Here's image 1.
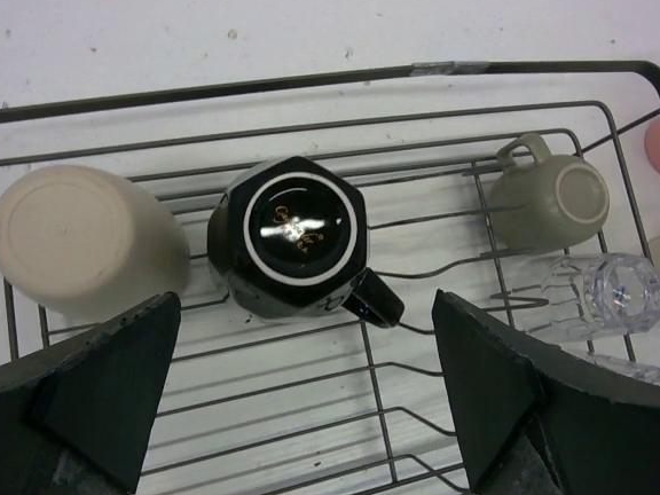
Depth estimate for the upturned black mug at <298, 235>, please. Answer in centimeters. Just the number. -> 18.1
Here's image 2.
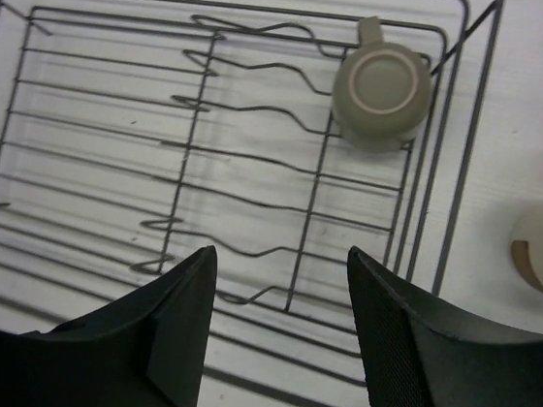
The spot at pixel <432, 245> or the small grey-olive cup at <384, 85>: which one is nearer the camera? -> small grey-olive cup at <384, 85>
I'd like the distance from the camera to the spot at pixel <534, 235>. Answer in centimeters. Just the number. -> 21.9
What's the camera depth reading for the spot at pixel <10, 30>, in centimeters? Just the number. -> 38.4
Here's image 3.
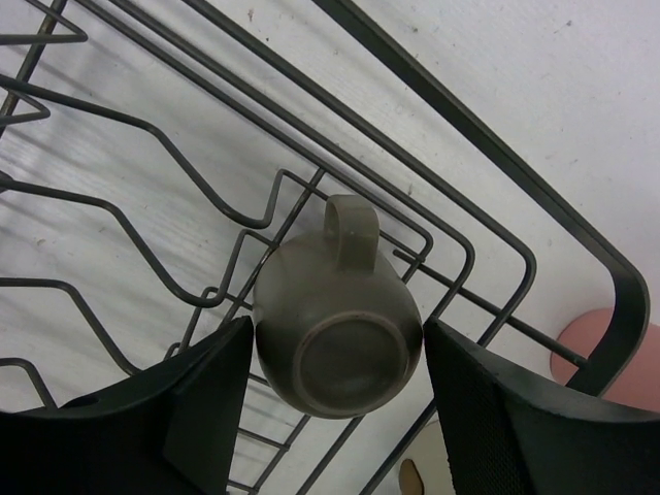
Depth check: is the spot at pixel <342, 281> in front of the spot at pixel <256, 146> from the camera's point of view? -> Yes
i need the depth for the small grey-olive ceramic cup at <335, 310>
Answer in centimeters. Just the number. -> 11.5
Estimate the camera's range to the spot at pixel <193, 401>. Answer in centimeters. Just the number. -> 8.1
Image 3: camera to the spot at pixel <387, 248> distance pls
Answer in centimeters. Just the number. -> 20.3
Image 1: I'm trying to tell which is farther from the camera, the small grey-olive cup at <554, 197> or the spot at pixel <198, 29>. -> spot at pixel <198, 29>
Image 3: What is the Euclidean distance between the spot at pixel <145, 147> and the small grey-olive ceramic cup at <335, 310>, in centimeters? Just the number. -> 11.4
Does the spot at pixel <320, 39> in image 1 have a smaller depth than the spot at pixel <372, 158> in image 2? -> No
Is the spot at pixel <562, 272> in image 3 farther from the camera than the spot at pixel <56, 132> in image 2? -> No
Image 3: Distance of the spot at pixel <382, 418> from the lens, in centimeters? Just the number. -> 23.9
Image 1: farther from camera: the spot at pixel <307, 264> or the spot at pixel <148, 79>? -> spot at pixel <148, 79>
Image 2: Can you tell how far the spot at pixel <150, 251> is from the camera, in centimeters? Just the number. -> 33.3
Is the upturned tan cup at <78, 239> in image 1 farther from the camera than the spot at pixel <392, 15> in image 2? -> No
